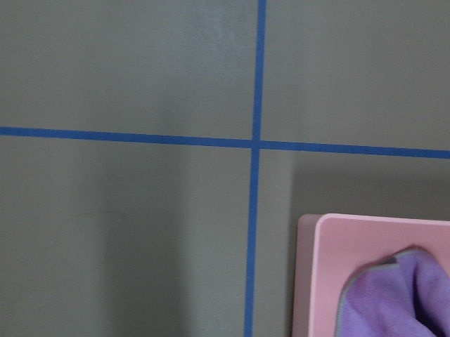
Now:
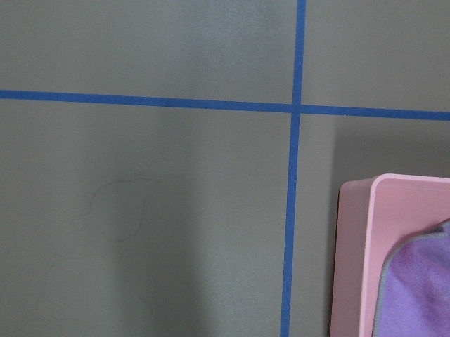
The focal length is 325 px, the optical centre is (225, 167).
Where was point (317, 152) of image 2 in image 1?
[276, 186]
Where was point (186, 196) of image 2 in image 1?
[150, 229]
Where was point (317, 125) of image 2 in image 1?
[276, 160]
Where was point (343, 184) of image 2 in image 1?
[300, 217]
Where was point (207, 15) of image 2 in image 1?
[171, 55]
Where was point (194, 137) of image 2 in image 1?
[158, 171]
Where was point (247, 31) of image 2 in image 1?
[209, 72]
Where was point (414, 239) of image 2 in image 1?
[369, 270]
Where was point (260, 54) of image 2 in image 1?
[222, 93]
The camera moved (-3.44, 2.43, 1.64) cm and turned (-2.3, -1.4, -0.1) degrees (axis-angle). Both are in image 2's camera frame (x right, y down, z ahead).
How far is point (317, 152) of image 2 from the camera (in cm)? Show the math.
Match in image 1: (276, 186)
Lens distortion: small
With the camera's turn undone = (276, 186) rotated by (2.3, 1.4, 0.1) degrees = (284, 173)
Parallax in x = 284 − 317 = -33 px
Pixels from centre = 284 − 225 = 59 px
Depth = (focal length × move right − pixels from centre × move ahead) ÷ parallax = (325 × (-3.44) − 59 × 1.64) ÷ (-33) = (-1118 − 96.76) ÷ (-33) = -1214.76 ÷ (-33) = 36.8 cm
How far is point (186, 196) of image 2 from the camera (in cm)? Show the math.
Match in image 1: (150, 229)
Lens distortion: small
With the camera's turn undone = (150, 229) rotated by (2.3, 1.4, 0.1) degrees = (159, 215)
Parallax in x = 159 − 186 = -27 px
Pixels from centre = 159 − 225 = -66 px
Depth = (focal length × move right − pixels from centre × move ahead) ÷ parallax = (325 × (-3.44) − (-66) × 1.64) ÷ (-27) = (-1118 − (-108.24)) ÷ (-27) = -1009.76 ÷ (-27) = 37.4 cm
